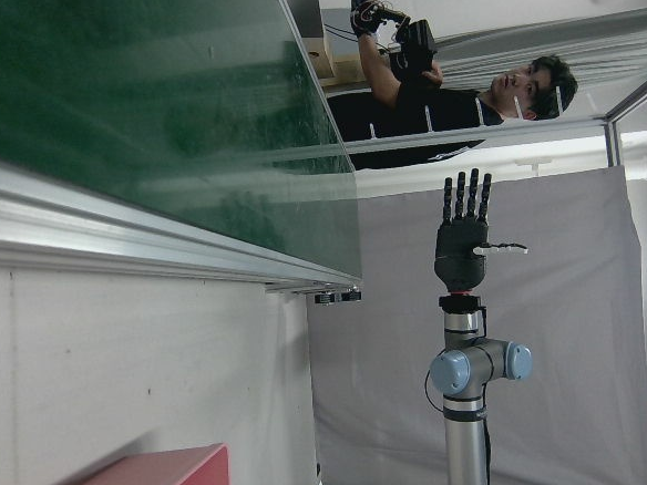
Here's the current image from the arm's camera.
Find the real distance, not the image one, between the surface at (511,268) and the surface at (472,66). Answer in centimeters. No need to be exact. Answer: Best guess: 154 centimeters.
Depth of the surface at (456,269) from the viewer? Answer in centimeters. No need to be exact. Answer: I'd estimate 113 centimeters.
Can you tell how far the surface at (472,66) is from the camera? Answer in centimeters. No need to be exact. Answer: Estimated at 264 centimeters.
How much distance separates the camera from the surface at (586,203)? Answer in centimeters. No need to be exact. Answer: Depth: 146 centimeters.
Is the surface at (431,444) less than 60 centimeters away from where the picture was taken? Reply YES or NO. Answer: NO
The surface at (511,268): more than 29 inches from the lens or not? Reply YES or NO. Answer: YES
